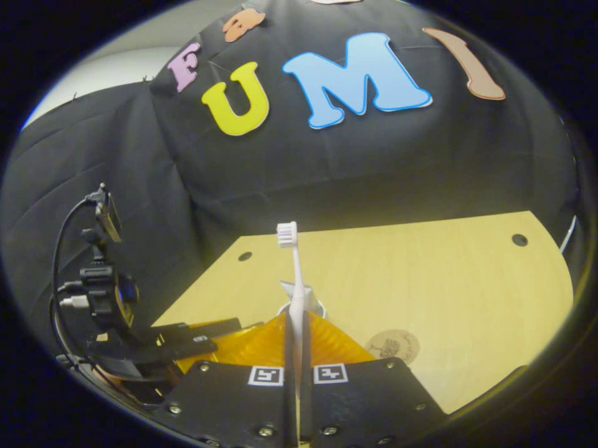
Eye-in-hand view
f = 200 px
What's the range from the camera to the spot at column 260, row 285? Report lengths in centimeters. Round it. Number only.
45
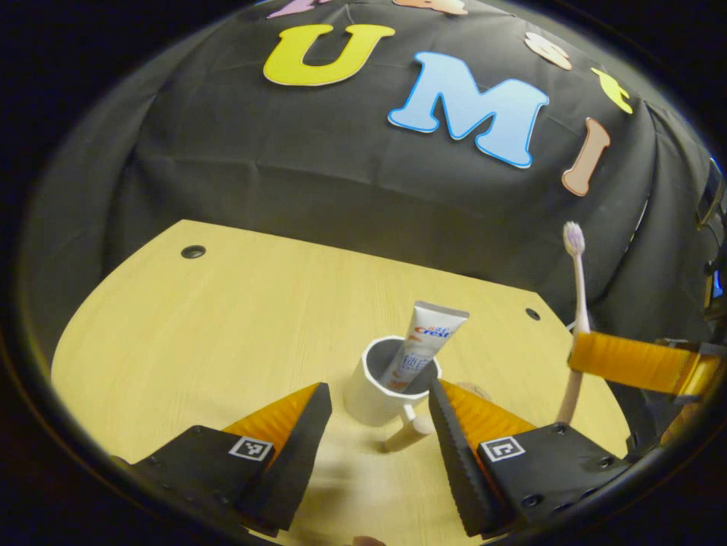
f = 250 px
What's the range from the camera to the spot at column 297, row 197? Report lengths in centimeters. Round it. Number only.
58
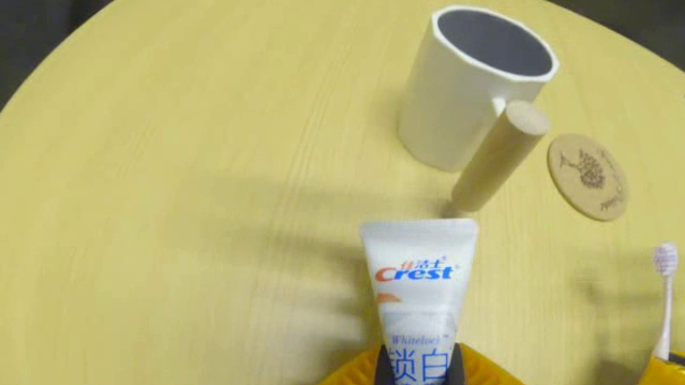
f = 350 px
What's the range from the camera to the spot at column 407, row 58? Report lengths in centimeters. Round it. Number only.
31
